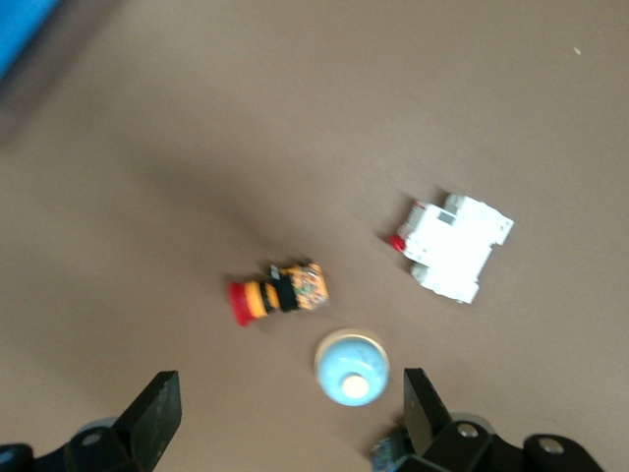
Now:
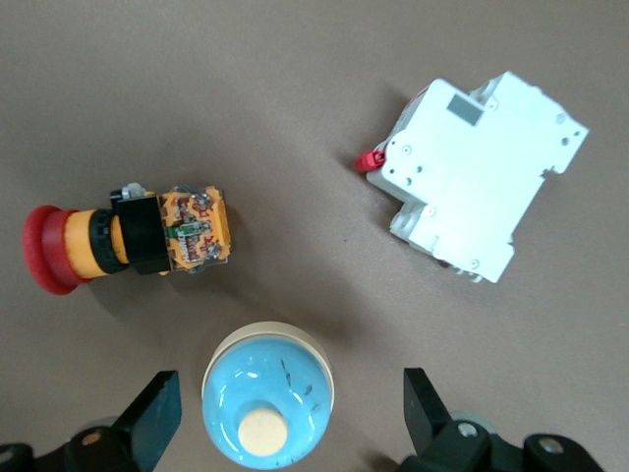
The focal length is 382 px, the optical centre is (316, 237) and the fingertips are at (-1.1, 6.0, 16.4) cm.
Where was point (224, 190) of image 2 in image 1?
[317, 260]
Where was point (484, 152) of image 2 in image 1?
[458, 238]
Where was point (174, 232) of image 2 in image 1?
[300, 291]
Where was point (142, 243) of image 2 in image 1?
[285, 298]
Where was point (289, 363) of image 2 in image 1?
[362, 351]
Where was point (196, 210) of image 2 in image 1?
[309, 279]
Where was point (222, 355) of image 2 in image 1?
[326, 350]
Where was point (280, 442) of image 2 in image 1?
[364, 391]
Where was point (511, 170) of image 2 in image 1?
[473, 246]
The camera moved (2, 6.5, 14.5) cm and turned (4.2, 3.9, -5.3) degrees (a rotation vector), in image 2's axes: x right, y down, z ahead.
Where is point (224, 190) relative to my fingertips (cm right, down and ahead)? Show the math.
Match in image 1: (317, 260)
Lens distortion: small
With the camera's turn undone = (317, 260) rotated by (-4.2, -3.9, 5.3) degrees = (287, 287)
Shift in y = 287 - 190 = 97 px
Pixels from centre = 287 - 237 = 50 px
Depth = (focal length · move down - pixels from centre · move ahead) / shift = (382 · 6.5 - 50 · 14.5) / 97 = (2483 - 725) / 97 = 1758 / 97 = 18.1 cm
Right of the camera = (x - centre x) · depth / focal length = (224 - 316) · 18.1 / 382 = -4.4 cm
Down from the camera = (y - centre y) · depth / focal length = (190 - 237) · 18.1 / 382 = -2.2 cm
From the fingertips = (right, down, depth) - fingertips = (-4.4, -2.2, 18.1) - (-1.1, 6.0, 16.4) = (-3.3, -8.2, 1.7) cm
Between the fingers? no
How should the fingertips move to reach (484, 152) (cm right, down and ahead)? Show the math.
Match in image 1: (458, 238)
Lens distortion: small
With the camera's turn undone = (458, 238) rotated by (-4.2, -3.9, 5.3) degrees = (428, 277)
Shift in y = 277 - 152 = 125 px
Pixels from centre = 277 - 237 = 40 px
Depth = (focal length · move down - pixels from centre · move ahead) / shift = (382 · 6.5 - 40 · 14.5) / 125 = (2483 - 580) / 125 = 1903 / 125 = 15.2 cm
Right of the camera = (x - centre x) · depth / focal length = (484 - 316) · 15.2 / 382 = 6.7 cm
Down from the camera = (y - centre y) · depth / focal length = (152 - 237) · 15.2 / 382 = -3.4 cm
From the fingertips = (right, down, depth) - fingertips = (6.7, -3.4, 15.2) - (-1.1, 6.0, 16.4) = (7.8, -9.4, -1.2) cm
Between the fingers? no
